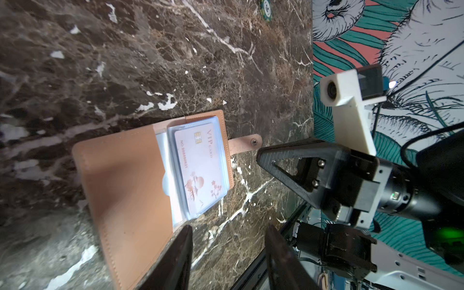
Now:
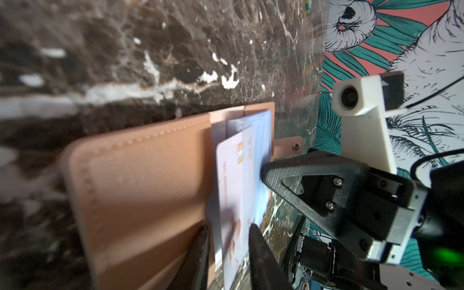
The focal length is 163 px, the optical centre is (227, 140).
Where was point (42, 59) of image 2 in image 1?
[44, 123]
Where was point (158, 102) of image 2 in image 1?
[107, 129]
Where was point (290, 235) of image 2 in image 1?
[282, 221]
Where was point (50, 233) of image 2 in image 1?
[55, 194]
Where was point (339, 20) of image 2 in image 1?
[327, 8]
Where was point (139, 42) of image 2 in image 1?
[90, 102]
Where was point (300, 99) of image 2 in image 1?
[273, 97]
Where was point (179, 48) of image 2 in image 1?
[118, 96]
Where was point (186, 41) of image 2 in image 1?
[123, 91]
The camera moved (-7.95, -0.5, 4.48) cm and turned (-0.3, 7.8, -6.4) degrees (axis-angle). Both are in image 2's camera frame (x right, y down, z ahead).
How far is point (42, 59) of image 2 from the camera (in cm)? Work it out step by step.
Same point in image 1: (44, 123)
Lens distortion: small, but non-square pixels can throw off triangulation
Estimated depth ≈ 4.1 cm
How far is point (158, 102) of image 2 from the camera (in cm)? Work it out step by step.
Same point in image 1: (107, 129)
Lens distortion: small
Corrected for the turn = (107, 129) rotated by (0.3, -7.8, 6.4) degrees = (71, 110)
Shift in x = 71 - 158 = -87 px
Pixels from centre = 71 - 227 = -156 px
Depth = (focal length × move right - pixels from centre × move ahead) / shift = (163 × (-7.95) - (-156) × 4.48) / (-87) = (-1295.85 - (-698.88)) / (-87) = -596.97 / (-87) = 6.9 cm
